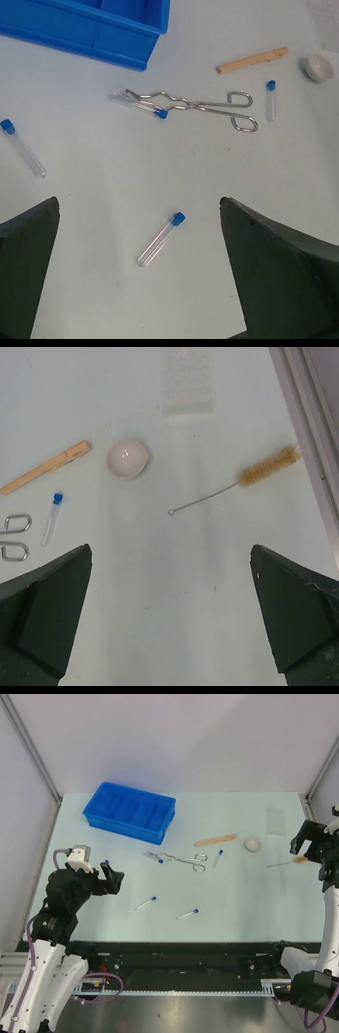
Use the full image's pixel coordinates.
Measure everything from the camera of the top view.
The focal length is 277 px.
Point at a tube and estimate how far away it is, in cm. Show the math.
Pixel: (161, 238)
Opposite edges: (139, 265), (182, 213)
Size in pixels = √((182 − 139)² + (265 − 213)²) = 67 px
Actual size ≈ 8.8 cm
Depth = focal length × actual size ÷ size in pixels = 277 × 8.8 ÷ 67 = 36.4 cm
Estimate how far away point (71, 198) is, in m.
0.343
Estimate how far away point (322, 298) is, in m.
0.065
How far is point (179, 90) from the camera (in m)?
0.451
